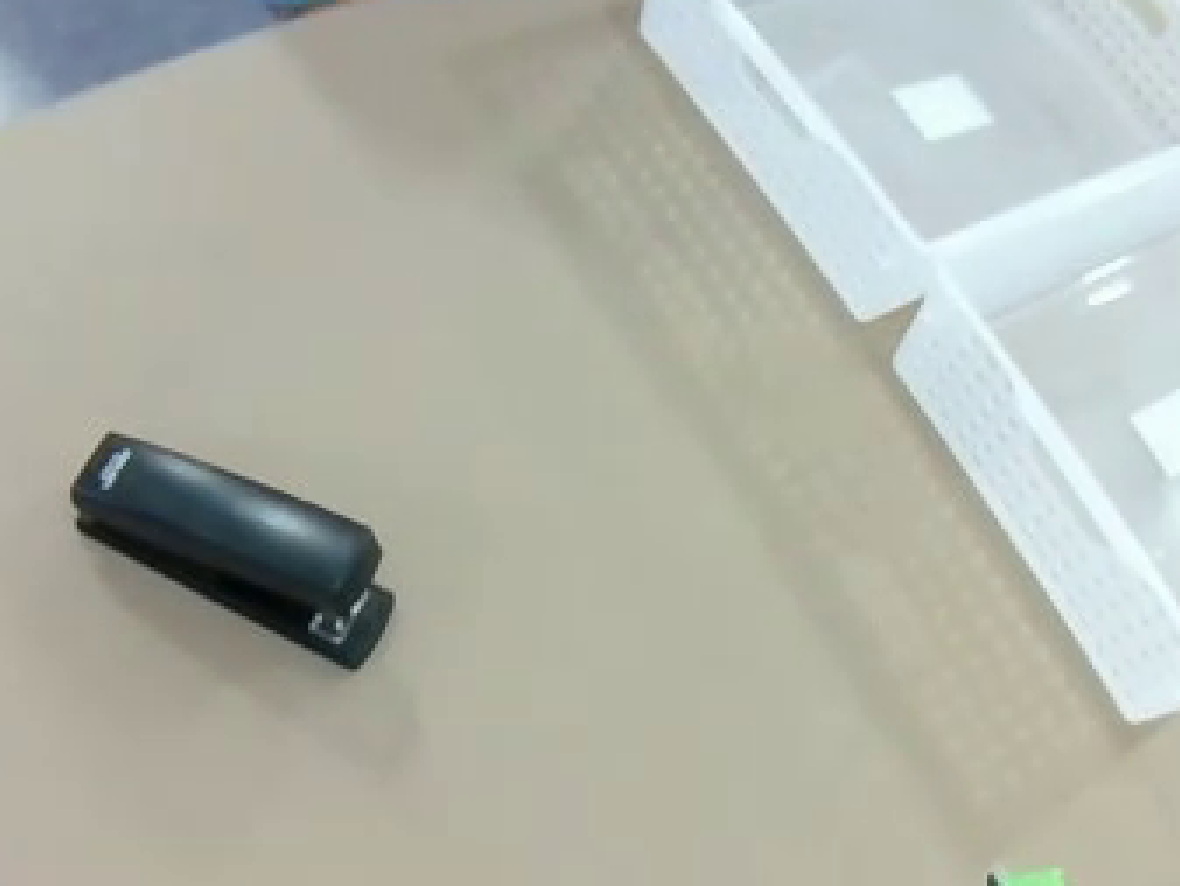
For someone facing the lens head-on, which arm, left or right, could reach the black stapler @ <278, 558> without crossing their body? right
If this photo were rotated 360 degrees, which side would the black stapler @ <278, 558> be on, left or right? left
